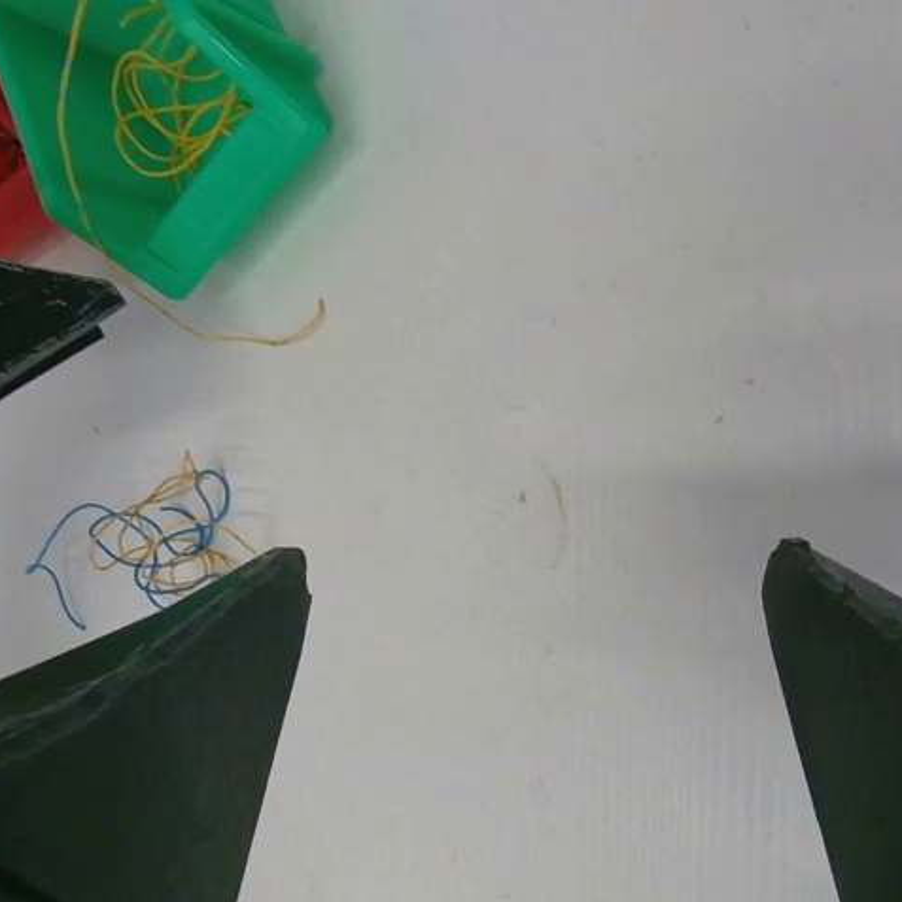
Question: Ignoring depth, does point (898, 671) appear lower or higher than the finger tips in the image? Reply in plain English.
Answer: In the image, point (898, 671) appears lower than the finger tips.

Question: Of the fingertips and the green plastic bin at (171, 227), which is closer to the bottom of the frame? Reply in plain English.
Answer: The fingertips are closer to the bottom edge than the green plastic bin at (171, 227).

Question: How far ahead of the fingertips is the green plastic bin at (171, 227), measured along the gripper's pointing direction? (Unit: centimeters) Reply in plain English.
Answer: Projected onto the approach axis, the distance from the fingertips to the green plastic bin at (171, 227) comes to 24.2 cm.

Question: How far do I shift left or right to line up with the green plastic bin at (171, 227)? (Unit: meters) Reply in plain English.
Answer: For the fingers to line up with the green plastic bin at (171, 227), the hand should shift 0.167 m to the left.

